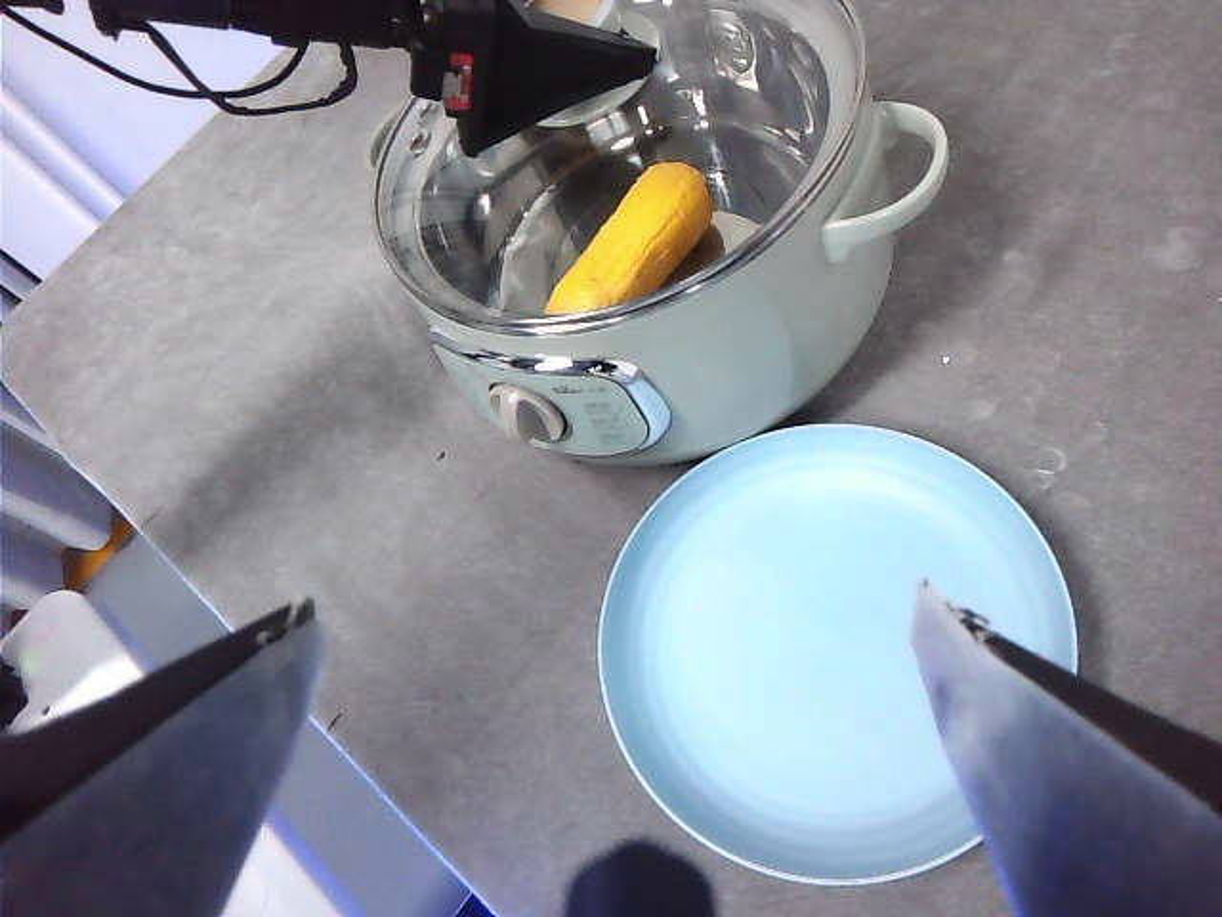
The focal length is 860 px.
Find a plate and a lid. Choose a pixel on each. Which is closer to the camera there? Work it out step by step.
Plate: pixel (770, 715), depth ≈ 37.7 cm
Lid: pixel (749, 100), depth ≈ 46.6 cm
Depths: 37.7 < 46.6
Closer to the camera: plate
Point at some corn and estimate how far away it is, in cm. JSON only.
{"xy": [659, 220], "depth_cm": 43.4}
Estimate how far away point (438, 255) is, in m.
0.435
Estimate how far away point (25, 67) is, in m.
1.176
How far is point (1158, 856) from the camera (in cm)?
8.4
